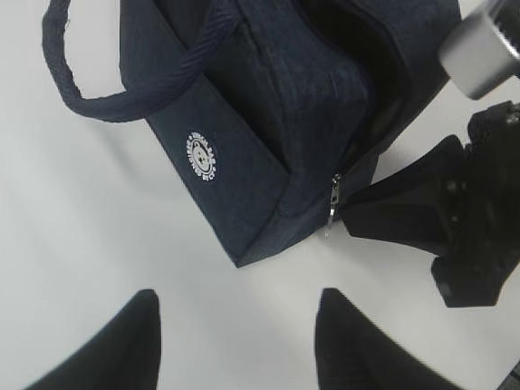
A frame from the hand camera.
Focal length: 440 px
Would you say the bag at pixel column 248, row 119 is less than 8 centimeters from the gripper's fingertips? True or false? false
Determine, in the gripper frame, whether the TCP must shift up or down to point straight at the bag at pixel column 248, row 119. up
